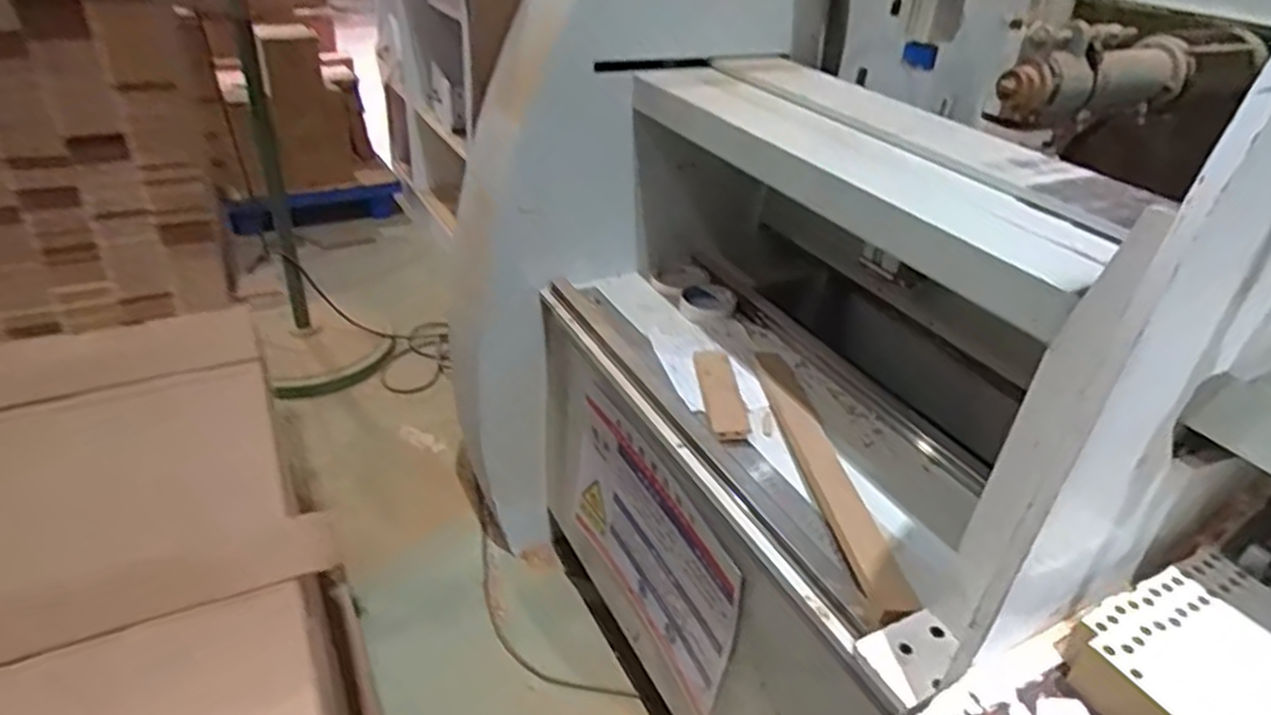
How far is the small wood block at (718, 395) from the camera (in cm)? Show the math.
Edges: (707, 349), (735, 441)
Actual size ≈ 11.7 cm
Size in the image = √((735 − 707)² + (441 − 349)²) = 96 px
Focal length ≈ 750 px
Depth = focal length × actual size ÷ size in the image = 750 × 11.7 ÷ 96 = 91.4 cm
